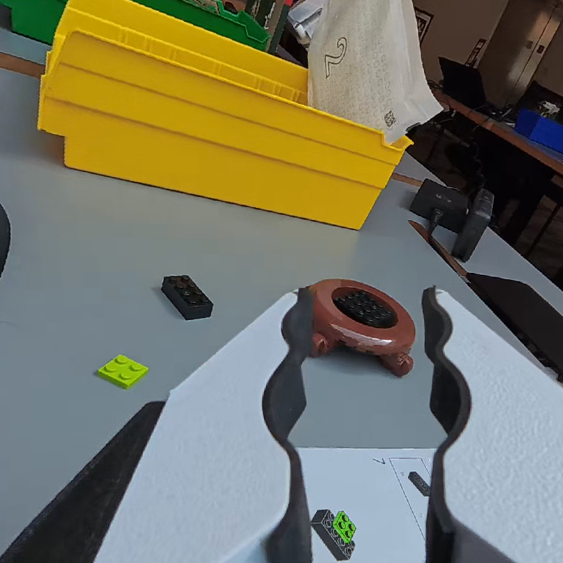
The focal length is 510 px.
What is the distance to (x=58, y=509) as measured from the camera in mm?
78

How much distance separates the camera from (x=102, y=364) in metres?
0.27

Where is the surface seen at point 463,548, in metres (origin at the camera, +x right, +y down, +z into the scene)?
(0.025, 0.036, 0.063)

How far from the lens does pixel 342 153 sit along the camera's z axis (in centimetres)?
47.7

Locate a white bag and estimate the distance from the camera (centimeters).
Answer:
[359, 23], 51.7 centimeters

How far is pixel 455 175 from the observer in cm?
400.6

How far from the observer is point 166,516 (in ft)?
0.24

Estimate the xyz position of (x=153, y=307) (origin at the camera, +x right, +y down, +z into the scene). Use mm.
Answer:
(-71, 18, 319)

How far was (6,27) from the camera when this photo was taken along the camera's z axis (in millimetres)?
694

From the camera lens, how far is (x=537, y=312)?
507mm

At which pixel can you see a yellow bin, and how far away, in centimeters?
(214, 122), 43.9 centimeters

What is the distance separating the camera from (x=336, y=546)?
0.21m
